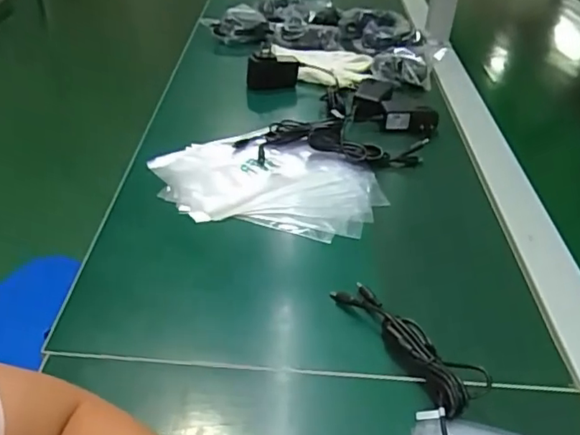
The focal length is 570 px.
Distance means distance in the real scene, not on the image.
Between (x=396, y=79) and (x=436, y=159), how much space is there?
218 mm

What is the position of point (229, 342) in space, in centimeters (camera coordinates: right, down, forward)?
(-4.9, 10.1, 45.7)

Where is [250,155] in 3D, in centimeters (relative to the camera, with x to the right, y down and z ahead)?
(-4.6, -7.0, 66.4)

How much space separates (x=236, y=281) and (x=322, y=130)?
25.8 centimetres

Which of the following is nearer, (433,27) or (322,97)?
(322,97)

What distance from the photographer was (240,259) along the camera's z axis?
53.1cm

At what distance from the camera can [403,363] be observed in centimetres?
42.8

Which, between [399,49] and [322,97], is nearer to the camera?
[322,97]

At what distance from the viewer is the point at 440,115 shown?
2.447 feet

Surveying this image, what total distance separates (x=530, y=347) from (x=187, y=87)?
751 mm

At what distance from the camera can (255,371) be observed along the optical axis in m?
0.421

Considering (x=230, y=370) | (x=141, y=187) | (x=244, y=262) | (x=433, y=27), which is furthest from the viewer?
(x=433, y=27)

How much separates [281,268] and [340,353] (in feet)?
0.346

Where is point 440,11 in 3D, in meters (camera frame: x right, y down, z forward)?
(0.263, -0.360, 1.038)

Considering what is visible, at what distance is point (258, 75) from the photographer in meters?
0.817

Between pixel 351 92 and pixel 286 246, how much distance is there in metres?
0.328

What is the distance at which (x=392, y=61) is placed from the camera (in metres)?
0.861

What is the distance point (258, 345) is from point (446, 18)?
80.1 centimetres

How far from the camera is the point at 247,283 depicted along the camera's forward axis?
19.99 inches

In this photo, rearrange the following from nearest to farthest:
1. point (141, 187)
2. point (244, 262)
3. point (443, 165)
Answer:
point (244, 262), point (141, 187), point (443, 165)

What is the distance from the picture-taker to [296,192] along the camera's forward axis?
615mm

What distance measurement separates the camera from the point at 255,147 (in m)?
0.677

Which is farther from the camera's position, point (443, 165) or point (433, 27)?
point (433, 27)
